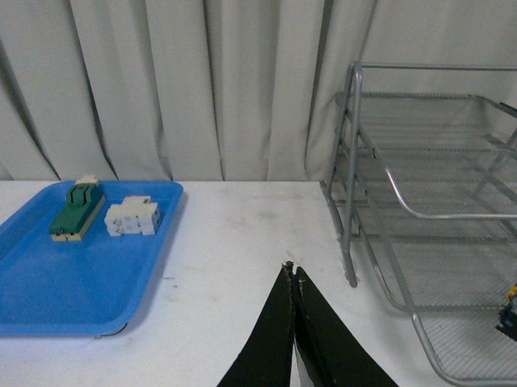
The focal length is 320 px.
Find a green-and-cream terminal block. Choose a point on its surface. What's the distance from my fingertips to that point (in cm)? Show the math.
Where the fingertips would meet: pixel (286, 266), depth ≈ 10.2 cm
Green-and-cream terminal block: pixel (77, 211), depth ≈ 53.2 cm
Forward = object depth − fingertip depth = 53.2 − 10.2 = 43.0 cm
Right of the fingertips ≈ -31.0 cm
Down from the fingertips ≈ 0.1 cm
Distance = √(forward² + right² + down²) = √(43.0² + (-31.0)² + 0.1²) = 53.0 cm
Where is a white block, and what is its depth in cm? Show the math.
Location: (131, 218)
Opposite edges: (105, 217), (160, 214)
Apparent size = √((160 − 105)² + (217 − 214)²) = 55 px
Physical size ≈ 8.4 cm
Distance = focal length × physical size ÷ apparent size = 320 × 8.4 ÷ 55 = 48.9 cm
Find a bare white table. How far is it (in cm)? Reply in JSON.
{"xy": [235, 243], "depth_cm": 52.1}
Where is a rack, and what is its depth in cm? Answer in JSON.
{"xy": [351, 161], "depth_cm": 44.9}
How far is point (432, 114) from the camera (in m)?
0.57
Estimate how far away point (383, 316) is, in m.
0.40
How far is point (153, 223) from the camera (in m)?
0.52
